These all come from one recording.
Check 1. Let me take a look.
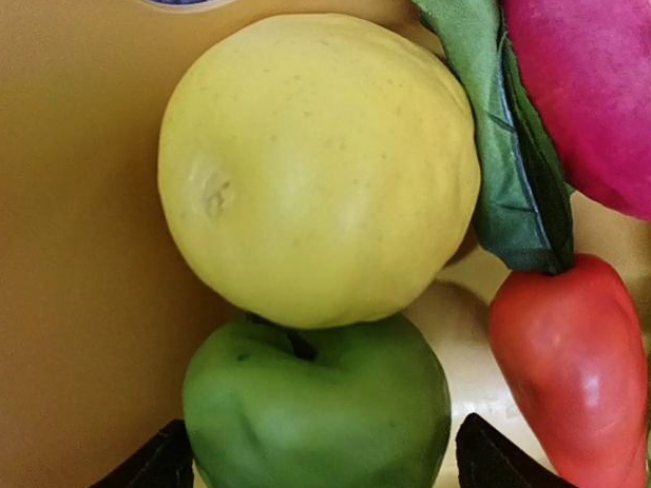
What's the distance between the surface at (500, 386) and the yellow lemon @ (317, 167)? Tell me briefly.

The distance is about 11.0 cm.

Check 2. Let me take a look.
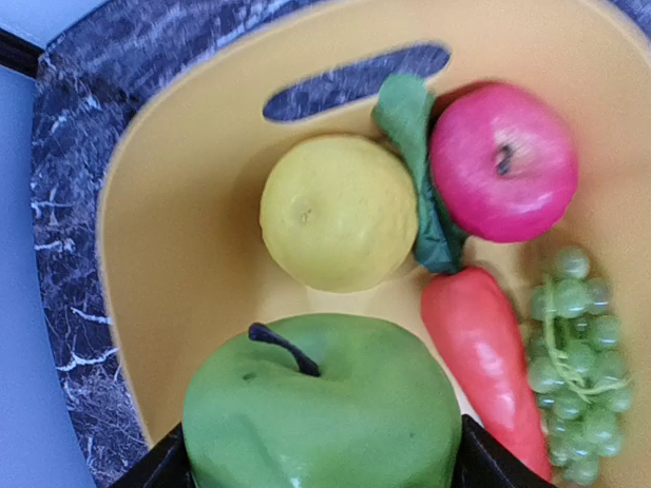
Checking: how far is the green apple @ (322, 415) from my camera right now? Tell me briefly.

6.4 cm.

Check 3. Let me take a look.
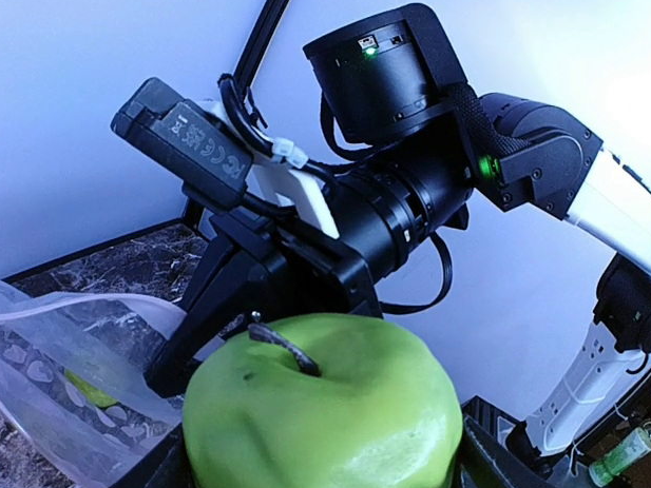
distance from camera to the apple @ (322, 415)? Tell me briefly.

The depth is 6.3 cm.

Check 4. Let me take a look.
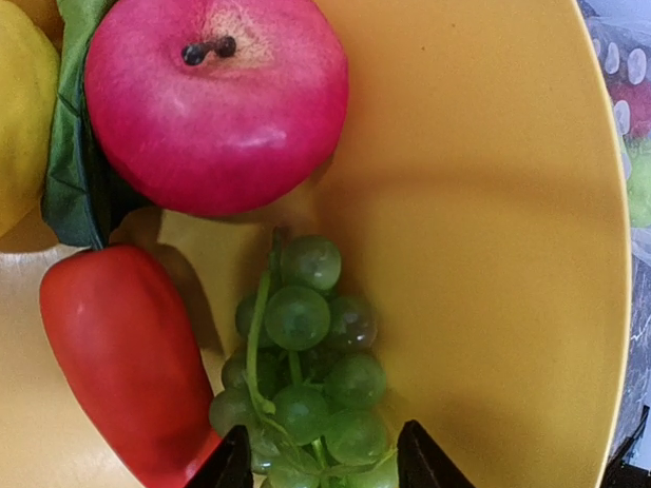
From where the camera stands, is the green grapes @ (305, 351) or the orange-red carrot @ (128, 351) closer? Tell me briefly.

I'd say the orange-red carrot.

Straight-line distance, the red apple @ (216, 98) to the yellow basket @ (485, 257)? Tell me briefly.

The distance is about 6.7 cm.

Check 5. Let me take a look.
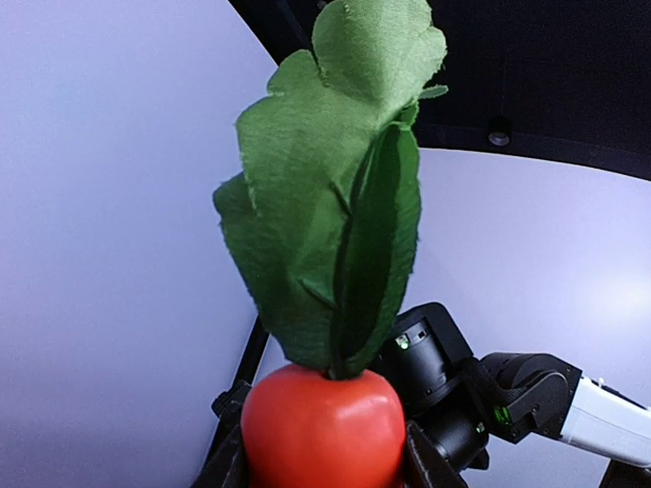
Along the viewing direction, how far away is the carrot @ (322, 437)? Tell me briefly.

Roughly 6.8 cm.

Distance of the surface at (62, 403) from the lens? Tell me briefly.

40.5 cm from the camera.

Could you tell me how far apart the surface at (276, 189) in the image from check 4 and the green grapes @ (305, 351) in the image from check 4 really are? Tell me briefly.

Close to 5.0 cm.

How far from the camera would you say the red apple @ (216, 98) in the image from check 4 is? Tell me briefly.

Looks like 6.7 cm.

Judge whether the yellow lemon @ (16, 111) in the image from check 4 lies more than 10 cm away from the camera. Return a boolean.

False

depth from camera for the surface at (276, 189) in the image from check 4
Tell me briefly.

That's 8.6 cm.

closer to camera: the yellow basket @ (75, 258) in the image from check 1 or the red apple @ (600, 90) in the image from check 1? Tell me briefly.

Pretty sure it's the red apple.

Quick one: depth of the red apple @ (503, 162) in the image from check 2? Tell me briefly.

Its depth is about 13.4 cm.

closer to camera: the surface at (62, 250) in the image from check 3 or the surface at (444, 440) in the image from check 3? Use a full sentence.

The surface at (444, 440) in the image from check 3 is in front.

